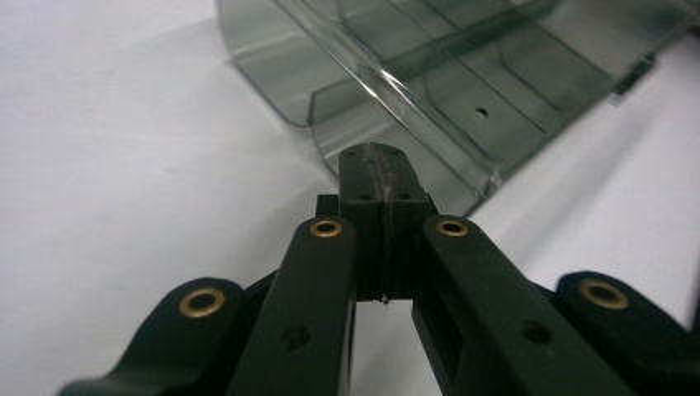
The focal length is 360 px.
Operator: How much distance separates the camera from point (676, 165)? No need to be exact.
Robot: 178 mm
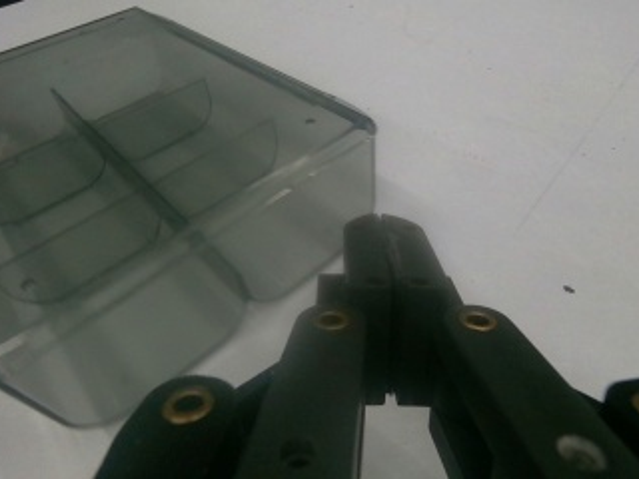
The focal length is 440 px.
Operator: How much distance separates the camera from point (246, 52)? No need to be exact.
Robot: 303 mm
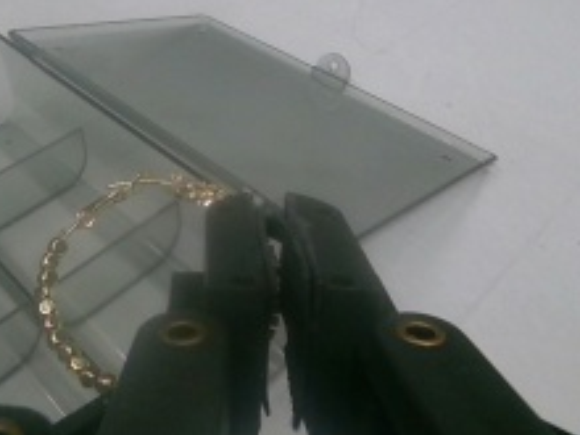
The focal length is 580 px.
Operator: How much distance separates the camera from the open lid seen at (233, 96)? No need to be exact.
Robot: 283 mm
